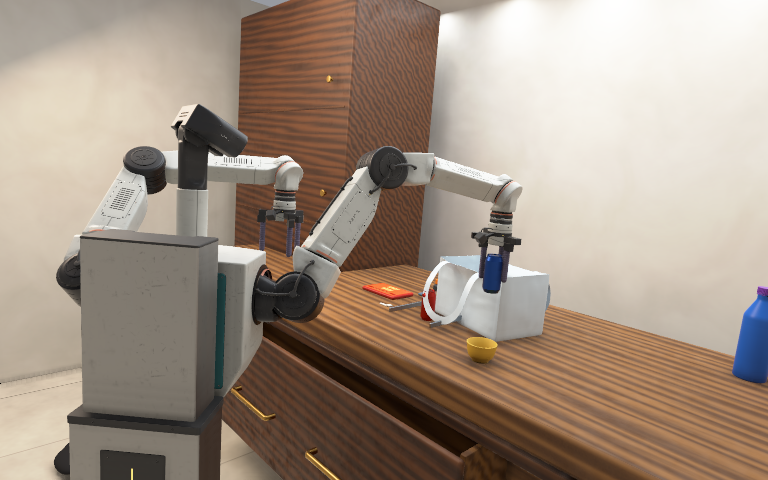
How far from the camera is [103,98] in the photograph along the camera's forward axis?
2787 millimetres

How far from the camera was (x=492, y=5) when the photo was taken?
2558 millimetres

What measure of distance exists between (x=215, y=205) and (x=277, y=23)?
52.13 inches

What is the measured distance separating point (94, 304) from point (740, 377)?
170.3cm

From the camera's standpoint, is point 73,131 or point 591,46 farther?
point 73,131

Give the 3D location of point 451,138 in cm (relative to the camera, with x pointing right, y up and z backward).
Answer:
(40.0, 60.2, -280.3)

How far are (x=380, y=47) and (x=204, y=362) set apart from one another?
189.9cm

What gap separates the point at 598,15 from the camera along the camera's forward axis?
2157 millimetres

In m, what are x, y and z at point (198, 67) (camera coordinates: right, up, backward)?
(-1.227, 1.141, -3.125)

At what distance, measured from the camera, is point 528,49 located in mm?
2416

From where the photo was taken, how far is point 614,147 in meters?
2.13

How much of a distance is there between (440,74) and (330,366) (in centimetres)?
186.9

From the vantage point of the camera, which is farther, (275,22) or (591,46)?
(275,22)

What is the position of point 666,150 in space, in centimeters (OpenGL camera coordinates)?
(118.5, 37.5, -198.2)

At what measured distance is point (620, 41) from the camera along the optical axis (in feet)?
6.87

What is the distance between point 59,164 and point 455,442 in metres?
2.64

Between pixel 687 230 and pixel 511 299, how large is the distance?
3.083 feet

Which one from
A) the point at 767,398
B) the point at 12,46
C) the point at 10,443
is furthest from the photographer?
the point at 12,46

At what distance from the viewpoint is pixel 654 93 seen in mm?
2005

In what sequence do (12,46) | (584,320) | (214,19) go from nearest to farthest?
(584,320)
(12,46)
(214,19)

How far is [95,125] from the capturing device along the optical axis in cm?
278.2

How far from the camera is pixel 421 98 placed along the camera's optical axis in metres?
2.60

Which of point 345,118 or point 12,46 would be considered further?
point 12,46
